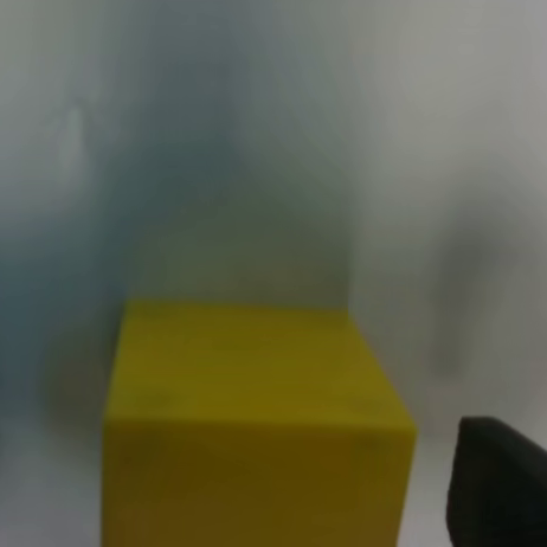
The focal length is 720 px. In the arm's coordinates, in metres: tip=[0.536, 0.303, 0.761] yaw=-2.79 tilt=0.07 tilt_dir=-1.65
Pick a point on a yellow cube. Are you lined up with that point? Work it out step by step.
Yellow cube: at (256, 417)
Spot straight below the gripper: (222, 442)
Offset right in the picture ≈ 0.004 m
Offset up in the picture ≈ 0.017 m
Picture right, in the arm's axes = (cos(yaw), sin(yaw)) = (cos(-2.79), sin(-2.79)) = (-0.939, -0.344)
Picture up, in the arm's axes = (-sin(yaw), cos(yaw)) = (0.344, -0.939)
Move = offset right × picture right + offset up × picture up = 0.004 × (-0.939, -0.344) + 0.017 × (0.344, -0.939) = (0.002, -0.017) m
Target = tip + move = (0.536, 0.303) + (0.002, -0.017) = (0.538, 0.286) m
Length of the move = √(0.002² + (-0.017)²) = 0.017 m
Lined up (within 0.02 m)? 0.017 < 0.02, so yes
